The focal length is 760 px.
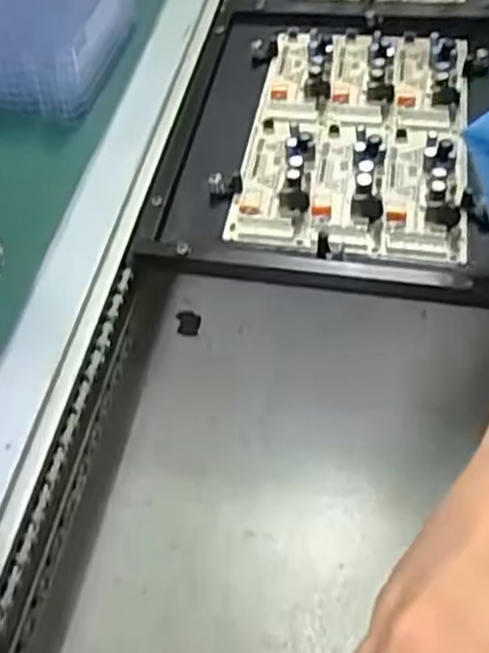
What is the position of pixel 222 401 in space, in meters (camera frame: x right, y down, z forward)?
(-0.015, 0.048, 0.503)

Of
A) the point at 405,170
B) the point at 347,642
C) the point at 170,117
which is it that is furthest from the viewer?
the point at 170,117

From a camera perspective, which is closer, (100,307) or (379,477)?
(100,307)

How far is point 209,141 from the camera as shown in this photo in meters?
0.49

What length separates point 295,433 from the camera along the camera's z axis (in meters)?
0.49

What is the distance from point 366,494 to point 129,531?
0.14 meters

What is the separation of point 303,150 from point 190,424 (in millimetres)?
188

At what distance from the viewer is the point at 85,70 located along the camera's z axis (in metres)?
0.49

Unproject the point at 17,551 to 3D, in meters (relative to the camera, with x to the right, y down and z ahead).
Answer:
(-0.102, 0.100, 0.351)

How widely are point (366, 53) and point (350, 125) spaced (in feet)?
0.29

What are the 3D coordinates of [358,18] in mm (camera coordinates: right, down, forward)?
(87, -231, 552)

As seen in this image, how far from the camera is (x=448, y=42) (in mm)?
521

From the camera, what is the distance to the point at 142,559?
448 millimetres

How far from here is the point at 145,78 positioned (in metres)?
0.52

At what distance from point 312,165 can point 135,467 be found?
21.5 cm

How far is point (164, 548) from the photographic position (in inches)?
17.79

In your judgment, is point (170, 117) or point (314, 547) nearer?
point (314, 547)

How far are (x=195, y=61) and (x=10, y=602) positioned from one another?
37.6 cm

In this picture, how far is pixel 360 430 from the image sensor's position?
1.598 ft

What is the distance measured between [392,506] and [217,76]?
1.001 feet

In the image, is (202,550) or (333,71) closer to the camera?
(202,550)

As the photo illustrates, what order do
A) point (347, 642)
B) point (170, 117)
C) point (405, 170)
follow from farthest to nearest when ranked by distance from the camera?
point (170, 117) > point (405, 170) > point (347, 642)

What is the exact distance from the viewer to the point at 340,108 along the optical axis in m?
0.49
